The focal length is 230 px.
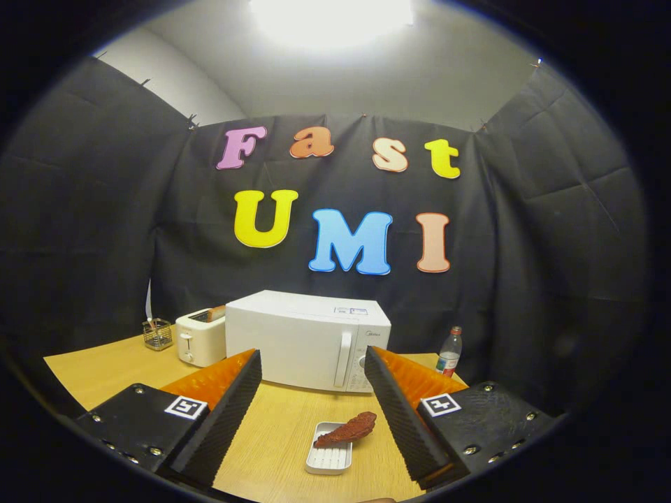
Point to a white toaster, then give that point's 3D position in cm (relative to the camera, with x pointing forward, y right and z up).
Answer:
[200, 339], at (49.8, -36.3, -27.4)

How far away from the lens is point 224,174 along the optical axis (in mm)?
1052

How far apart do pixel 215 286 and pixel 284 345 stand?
66.5 cm

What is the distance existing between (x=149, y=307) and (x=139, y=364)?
68.5cm

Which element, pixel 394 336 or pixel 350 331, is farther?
pixel 394 336

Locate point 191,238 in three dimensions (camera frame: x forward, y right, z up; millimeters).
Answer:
(992, -719, 83)

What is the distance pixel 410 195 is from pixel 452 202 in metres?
0.217

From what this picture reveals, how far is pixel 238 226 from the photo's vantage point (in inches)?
39.89

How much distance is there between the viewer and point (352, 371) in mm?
472

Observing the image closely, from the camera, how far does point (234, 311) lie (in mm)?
502

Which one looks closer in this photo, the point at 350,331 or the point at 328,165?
the point at 350,331

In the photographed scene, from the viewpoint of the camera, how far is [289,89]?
1.784m

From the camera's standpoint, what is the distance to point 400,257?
0.961 metres

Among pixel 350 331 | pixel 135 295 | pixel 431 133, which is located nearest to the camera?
pixel 350 331

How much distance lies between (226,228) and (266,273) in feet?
1.085

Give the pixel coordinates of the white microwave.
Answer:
[301, 342]

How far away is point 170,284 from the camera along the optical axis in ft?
3.104

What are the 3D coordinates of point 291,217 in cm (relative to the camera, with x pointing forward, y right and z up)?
(101.2, -19.9, 17.7)

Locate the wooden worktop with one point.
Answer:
(280, 426)

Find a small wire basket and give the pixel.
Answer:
(158, 334)

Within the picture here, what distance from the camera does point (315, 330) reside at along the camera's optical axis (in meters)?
0.487

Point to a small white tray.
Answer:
(328, 457)

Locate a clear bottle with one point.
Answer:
[449,353]
